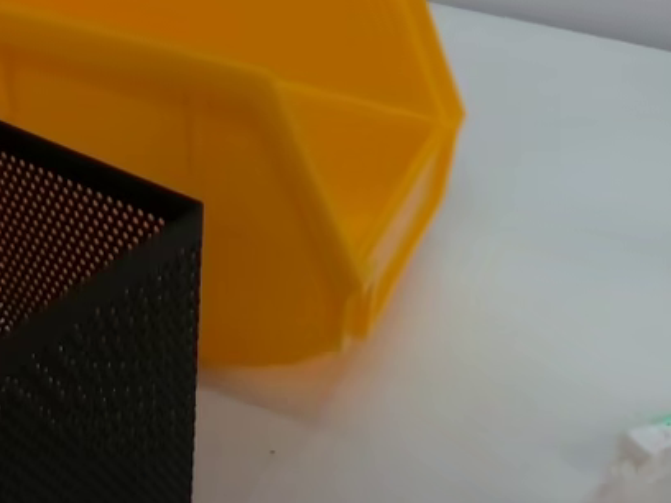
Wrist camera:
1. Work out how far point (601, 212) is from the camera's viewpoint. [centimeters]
47.4 centimeters
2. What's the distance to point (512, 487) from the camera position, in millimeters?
317 millimeters
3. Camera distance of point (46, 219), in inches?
10.1 inches
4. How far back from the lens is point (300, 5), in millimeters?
395 millimeters
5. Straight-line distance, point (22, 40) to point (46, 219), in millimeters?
68 millimeters
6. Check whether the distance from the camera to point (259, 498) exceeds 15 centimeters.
Yes
